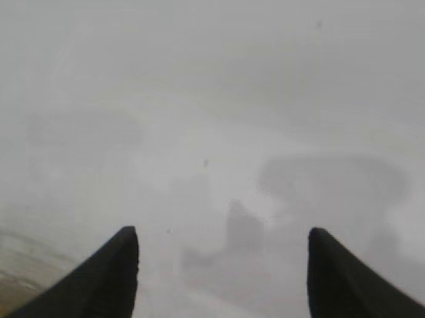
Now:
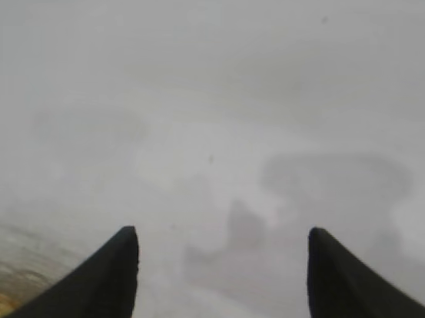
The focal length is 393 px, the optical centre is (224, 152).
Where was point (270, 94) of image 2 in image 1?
[267, 95]
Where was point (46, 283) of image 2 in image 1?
[39, 289]
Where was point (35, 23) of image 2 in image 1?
[27, 24]
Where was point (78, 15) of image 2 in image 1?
[71, 16]
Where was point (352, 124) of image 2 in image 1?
[349, 124]
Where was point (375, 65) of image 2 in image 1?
[371, 66]
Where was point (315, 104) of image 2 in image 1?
[312, 104]
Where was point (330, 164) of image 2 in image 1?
[327, 165]
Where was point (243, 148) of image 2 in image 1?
[240, 149]
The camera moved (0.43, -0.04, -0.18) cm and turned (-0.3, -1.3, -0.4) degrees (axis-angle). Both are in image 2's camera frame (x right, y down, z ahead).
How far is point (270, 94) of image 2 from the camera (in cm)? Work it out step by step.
Match in image 1: (267, 95)
Lens distortion: small
Corrected for the turn = (267, 95) rotated by (0.3, 1.3, 0.4) degrees = (276, 93)
Parallax in x = 276 - 270 = 6 px, too small to triangulate
Depth ≈ 29.4 cm
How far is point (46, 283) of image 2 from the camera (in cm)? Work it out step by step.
Match in image 1: (39, 289)
Lens distortion: small
Corrected for the turn = (39, 289) rotated by (0.3, 1.3, 0.4) degrees = (49, 284)
Parallax in x = 49 - 46 = 3 px, too small to triangulate
Depth ≈ 31.1 cm
